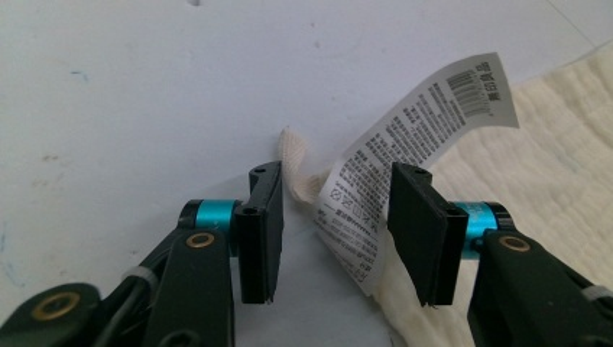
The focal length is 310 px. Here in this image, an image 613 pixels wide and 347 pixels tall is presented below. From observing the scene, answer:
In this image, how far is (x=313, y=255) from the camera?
10.5 cm

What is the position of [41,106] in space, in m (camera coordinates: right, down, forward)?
(-0.093, -0.023, 0.110)

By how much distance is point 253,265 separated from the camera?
2.74 inches

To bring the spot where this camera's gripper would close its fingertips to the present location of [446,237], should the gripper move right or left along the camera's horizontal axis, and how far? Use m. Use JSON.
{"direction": "right", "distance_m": 0.019}

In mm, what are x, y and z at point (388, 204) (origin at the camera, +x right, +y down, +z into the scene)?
(26, 10, 99)

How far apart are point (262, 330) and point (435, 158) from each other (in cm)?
8.5

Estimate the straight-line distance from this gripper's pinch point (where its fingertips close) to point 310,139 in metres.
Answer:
0.02

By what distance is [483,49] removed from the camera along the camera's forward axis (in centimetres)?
16.4

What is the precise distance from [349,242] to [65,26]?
0.14 m

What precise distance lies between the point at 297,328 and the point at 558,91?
0.17 m

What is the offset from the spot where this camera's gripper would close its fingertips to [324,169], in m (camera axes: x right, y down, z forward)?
(-0.003, -0.008, 0.006)

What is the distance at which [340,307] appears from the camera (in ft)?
0.33

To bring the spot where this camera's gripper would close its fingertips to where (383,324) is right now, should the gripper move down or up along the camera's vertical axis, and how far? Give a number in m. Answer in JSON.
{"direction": "down", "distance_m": 0.042}

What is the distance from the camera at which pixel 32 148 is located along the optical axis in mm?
103

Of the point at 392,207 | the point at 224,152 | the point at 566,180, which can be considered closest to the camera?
the point at 392,207

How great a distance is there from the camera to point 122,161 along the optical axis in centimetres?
10.7

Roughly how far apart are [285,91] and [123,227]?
0.08m

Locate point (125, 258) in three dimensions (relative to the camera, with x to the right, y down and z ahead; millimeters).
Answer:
(-55, 26, 95)

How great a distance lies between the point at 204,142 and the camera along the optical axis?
0.376 ft

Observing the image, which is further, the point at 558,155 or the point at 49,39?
the point at 558,155

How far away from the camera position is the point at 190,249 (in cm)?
6.4

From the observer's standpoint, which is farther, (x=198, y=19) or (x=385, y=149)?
(x=198, y=19)

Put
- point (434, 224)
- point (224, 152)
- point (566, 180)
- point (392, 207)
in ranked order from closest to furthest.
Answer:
point (434, 224) < point (392, 207) < point (224, 152) < point (566, 180)

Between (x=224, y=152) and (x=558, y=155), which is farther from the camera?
(x=558, y=155)

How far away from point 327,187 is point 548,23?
18.9 cm

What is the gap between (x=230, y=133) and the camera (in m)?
0.12

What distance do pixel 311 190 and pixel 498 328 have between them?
0.07 m
